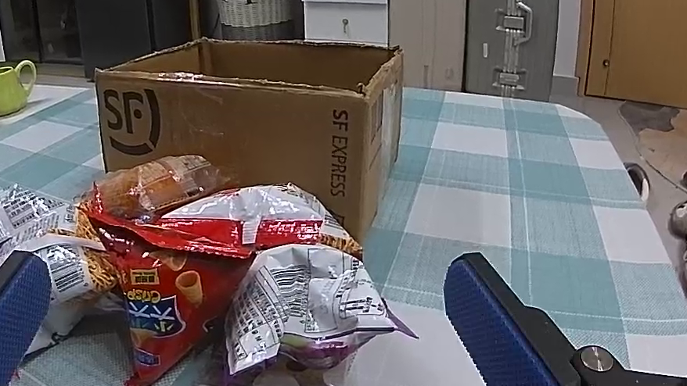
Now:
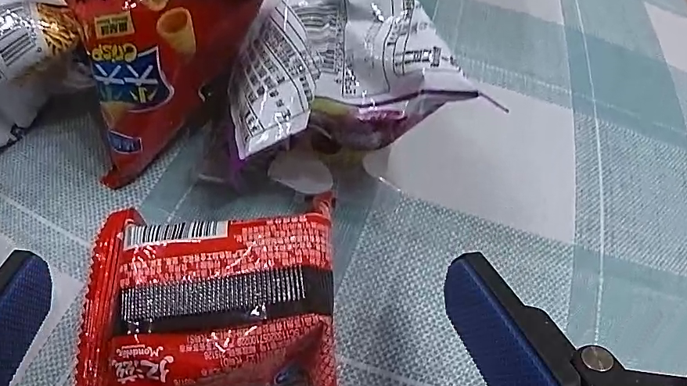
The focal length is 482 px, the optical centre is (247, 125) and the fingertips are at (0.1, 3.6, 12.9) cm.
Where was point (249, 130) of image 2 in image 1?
[236, 356]
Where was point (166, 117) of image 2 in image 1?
[178, 343]
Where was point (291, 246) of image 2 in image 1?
out of view
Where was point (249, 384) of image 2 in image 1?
out of view
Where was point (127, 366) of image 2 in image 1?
out of view
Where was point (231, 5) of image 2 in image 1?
[228, 270]
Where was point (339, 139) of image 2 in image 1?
[303, 362]
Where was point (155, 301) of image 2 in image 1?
out of view
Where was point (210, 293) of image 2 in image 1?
out of view
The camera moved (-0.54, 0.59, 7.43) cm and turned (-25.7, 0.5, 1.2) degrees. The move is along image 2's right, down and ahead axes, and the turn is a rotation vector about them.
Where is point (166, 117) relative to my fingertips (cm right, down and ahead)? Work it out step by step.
Same point in image 1: (178, 343)
Lens distortion: too large to triangulate
Depth ≈ 17.8 cm
Right of the camera = (x - centre x) · depth / focal length = (166 - 247) · 17.8 / 482 = -3.0 cm
Down from the camera = (y - centre y) · depth / focal length = (117 - 125) · 17.8 / 482 = -0.3 cm
Offset = (right, down, depth) - fingertips = (-3.0, -0.3, 17.8) - (0.1, 3.6, 12.9) = (-3.1, -3.9, 4.9) cm
Between the fingers? no
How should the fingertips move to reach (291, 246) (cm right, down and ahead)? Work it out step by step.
Same point in image 1: out of view, so can't triangulate
Depth ≈ 13.5 cm
Right of the camera = (x - centre x) · depth / focal length = (291 - 247) · 13.5 / 482 = 1.2 cm
Down from the camera = (y - centre y) · depth / focal length = (246 - 125) · 13.5 / 482 = 3.4 cm
Offset = (right, down, depth) - fingertips = (1.2, 3.4, 13.5) - (0.1, 3.6, 12.9) = (1.1, -0.2, 0.6) cm
Between the fingers? maybe
